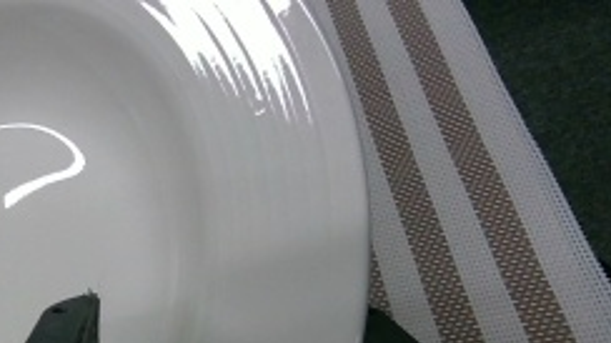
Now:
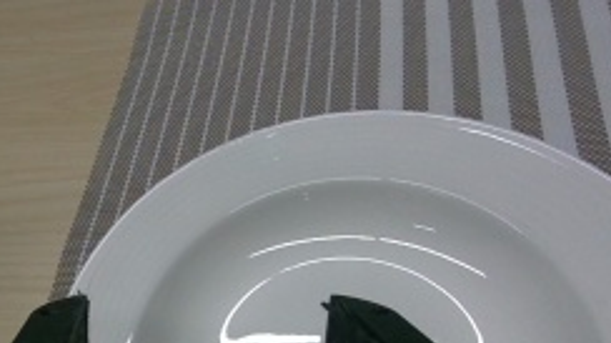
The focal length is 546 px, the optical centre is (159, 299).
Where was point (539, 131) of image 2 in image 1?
hidden
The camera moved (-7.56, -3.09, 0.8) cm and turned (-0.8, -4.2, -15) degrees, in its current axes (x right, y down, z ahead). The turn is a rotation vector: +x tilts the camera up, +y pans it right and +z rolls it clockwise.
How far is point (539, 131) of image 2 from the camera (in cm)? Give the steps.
Same point in image 1: hidden, so can't triangulate
Depth by eye ≈ 23.9 cm
